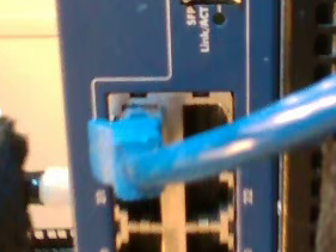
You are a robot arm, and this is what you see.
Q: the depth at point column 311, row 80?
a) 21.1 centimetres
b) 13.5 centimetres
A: b
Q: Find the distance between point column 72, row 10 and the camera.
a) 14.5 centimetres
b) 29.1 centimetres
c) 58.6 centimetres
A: a
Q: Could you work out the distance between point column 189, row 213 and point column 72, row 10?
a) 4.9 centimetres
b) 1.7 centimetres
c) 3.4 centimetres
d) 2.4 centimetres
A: a
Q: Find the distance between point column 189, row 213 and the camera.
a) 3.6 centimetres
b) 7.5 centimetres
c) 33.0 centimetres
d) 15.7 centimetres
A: d
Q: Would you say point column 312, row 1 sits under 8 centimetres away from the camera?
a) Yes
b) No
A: b
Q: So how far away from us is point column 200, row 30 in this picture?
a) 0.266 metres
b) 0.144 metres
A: b
